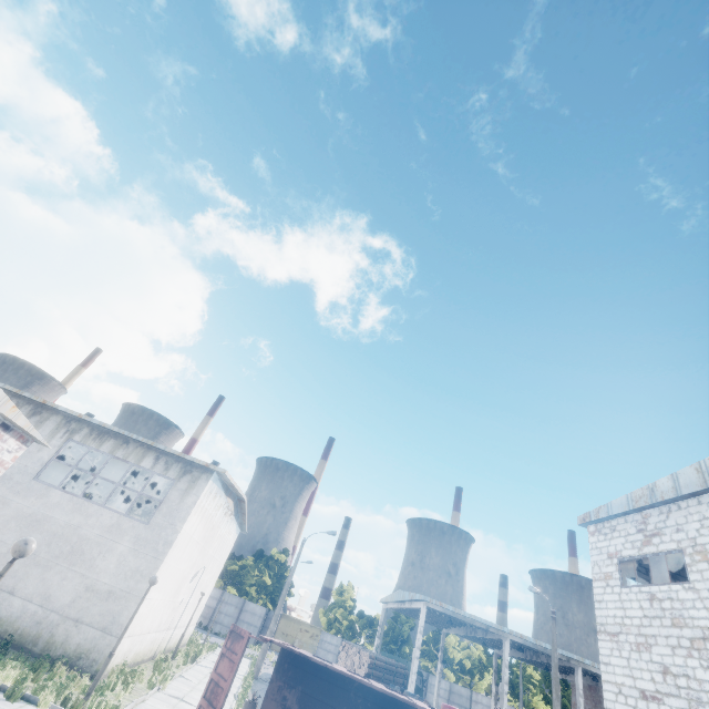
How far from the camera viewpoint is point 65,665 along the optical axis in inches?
498

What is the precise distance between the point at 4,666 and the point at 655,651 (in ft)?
67.6

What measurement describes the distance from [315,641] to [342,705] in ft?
153

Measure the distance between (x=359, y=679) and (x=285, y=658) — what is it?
3194 millimetres

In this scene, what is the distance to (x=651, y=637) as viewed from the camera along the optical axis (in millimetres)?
11953

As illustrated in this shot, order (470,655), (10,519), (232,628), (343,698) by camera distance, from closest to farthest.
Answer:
(343,698)
(232,628)
(10,519)
(470,655)

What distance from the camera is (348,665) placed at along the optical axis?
2766 centimetres

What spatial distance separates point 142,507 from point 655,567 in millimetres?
34398

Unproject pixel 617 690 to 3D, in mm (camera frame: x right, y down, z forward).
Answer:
(9219, 11781, 12422)

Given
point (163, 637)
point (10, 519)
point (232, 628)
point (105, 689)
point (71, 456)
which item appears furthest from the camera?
point (71, 456)

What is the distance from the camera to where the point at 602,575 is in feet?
48.3

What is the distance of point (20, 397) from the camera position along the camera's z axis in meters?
17.6

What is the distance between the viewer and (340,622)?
180 feet

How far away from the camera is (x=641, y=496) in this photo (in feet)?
45.5

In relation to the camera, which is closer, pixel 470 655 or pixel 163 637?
pixel 163 637

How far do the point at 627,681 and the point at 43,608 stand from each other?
21230 mm

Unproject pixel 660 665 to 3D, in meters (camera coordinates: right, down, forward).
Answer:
(9.85, 9.99, 11.40)

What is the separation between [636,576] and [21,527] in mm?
25995

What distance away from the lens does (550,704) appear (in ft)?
163

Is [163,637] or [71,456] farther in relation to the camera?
[71,456]

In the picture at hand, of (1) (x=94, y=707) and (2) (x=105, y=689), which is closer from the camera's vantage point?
(1) (x=94, y=707)

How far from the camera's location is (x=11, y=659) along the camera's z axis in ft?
37.2

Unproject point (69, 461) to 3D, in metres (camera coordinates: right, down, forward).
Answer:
(-24.49, 9.18, 30.44)
